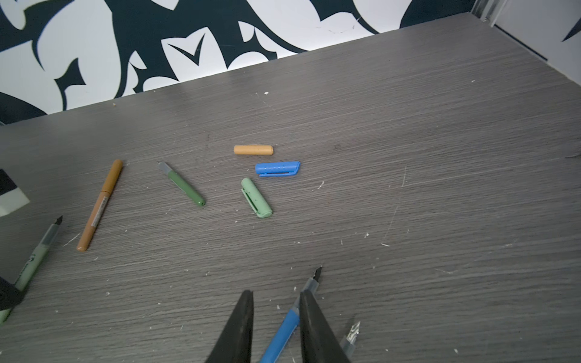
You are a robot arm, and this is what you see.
Query: In the picture, does the blue cap seen at (287, 168) sit to the left or to the right of the jaws of the gripper?
Result: right
Query: Imagine someone sliding the dark green pen seen at (182, 184) over to the blue cap seen at (287, 168). Right or left, in the image?
Result: right
Query: The blue pen seen at (277, 344) stays put; if you carried the dark green pen seen at (182, 184) there, would you move it right or left across the image?
Result: right
Query: i need to know: does the blue cap seen at (287, 168) go farther from the camera or closer to the camera when it's moved to the blue pen seen at (277, 344)?
Result: closer
Query: Considering only vertical motion in the image, which direction moves the gripper toward the blue pen seen at (277, 344)?
Result: down
